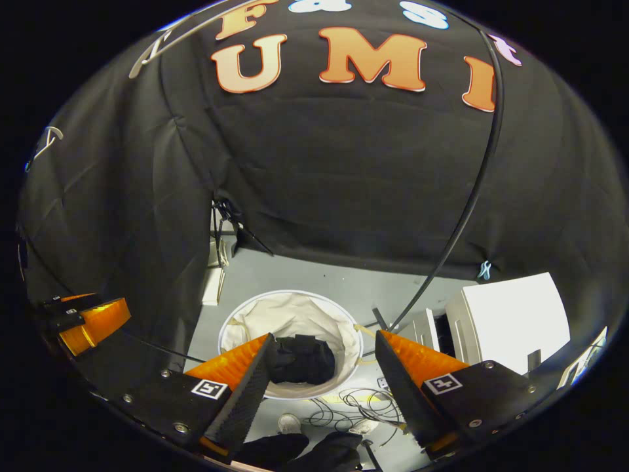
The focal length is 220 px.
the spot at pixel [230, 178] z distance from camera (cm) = 97.0
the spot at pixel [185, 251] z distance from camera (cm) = 103.1
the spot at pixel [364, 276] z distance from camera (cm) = 127.1
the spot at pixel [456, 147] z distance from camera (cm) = 61.7
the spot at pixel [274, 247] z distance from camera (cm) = 133.4
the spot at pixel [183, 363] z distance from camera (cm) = 75.4
